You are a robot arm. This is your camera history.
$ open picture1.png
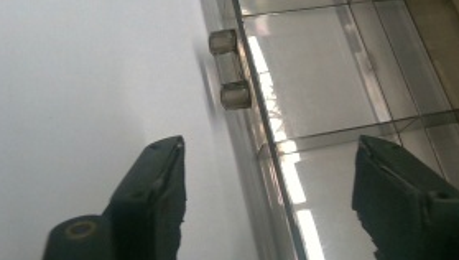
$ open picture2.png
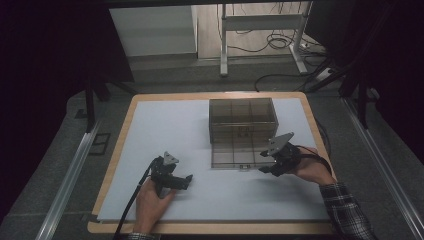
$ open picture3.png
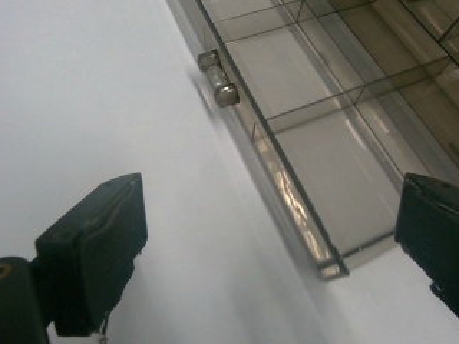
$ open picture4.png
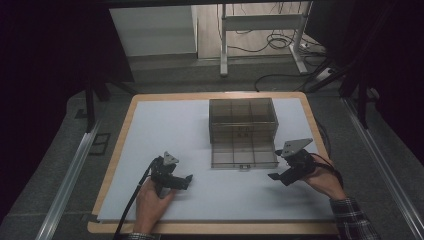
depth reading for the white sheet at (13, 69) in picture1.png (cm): 15.4
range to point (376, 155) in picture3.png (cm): 17.2
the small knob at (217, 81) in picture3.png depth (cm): 17.0
